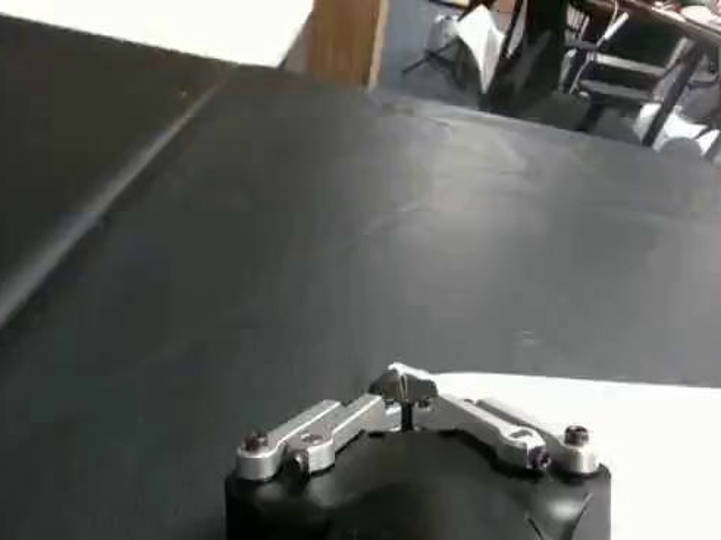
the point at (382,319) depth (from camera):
26.9 centimetres.
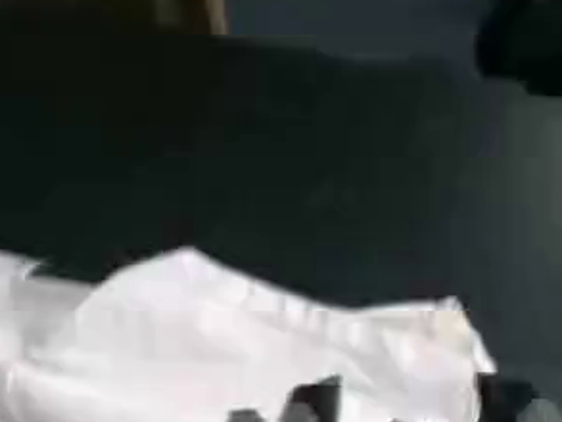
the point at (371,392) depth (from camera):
27.1 centimetres.
